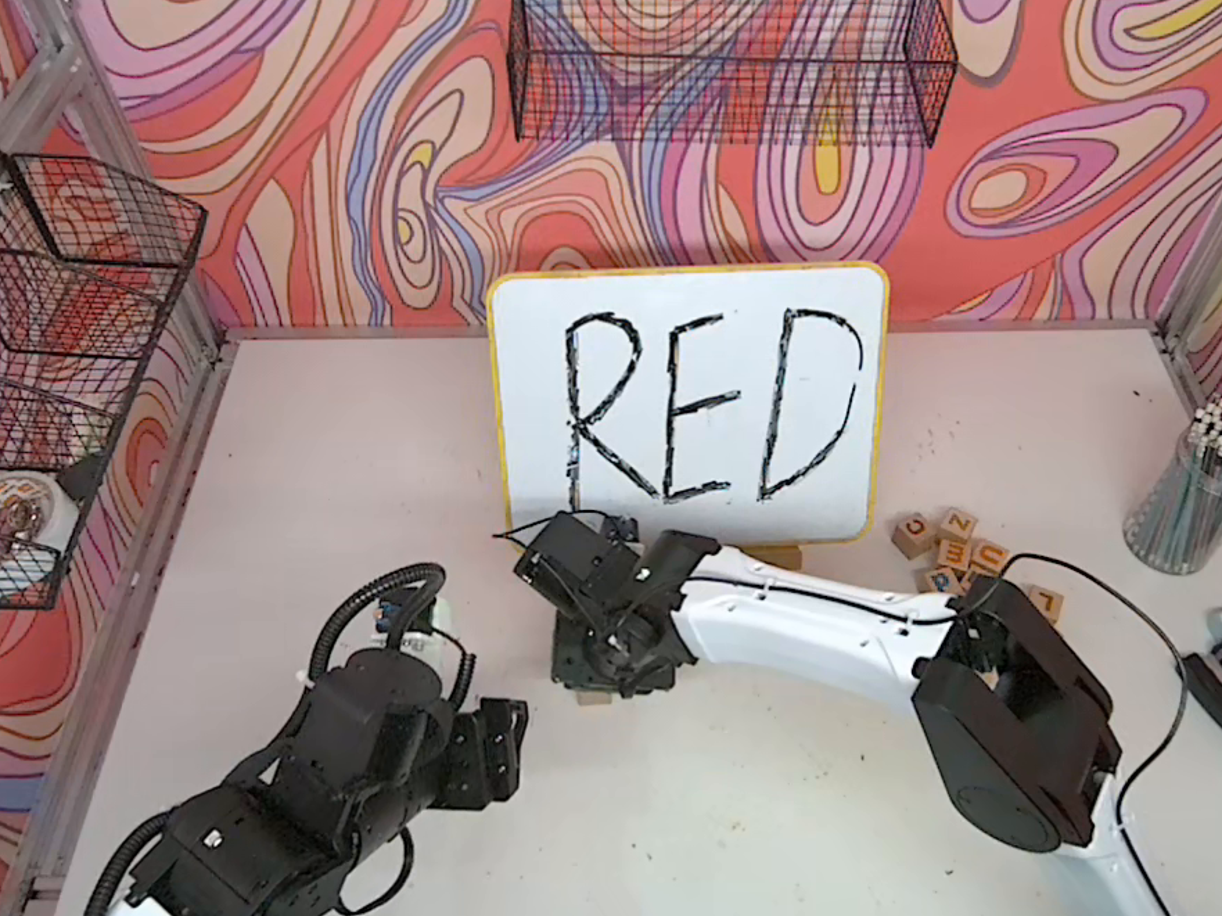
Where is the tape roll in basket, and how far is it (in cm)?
(38, 507), 73.7 cm
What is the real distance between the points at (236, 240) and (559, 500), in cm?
52.7
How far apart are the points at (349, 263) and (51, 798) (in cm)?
62.2
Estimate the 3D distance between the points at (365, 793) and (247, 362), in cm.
78.2
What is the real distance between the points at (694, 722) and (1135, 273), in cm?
76.5
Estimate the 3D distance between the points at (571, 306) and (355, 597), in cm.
38.7
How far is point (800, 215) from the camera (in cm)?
115.0
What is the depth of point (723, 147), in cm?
108.9
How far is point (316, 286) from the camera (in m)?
1.21
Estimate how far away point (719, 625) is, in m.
0.63
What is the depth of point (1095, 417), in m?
1.14
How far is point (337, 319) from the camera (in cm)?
124.8
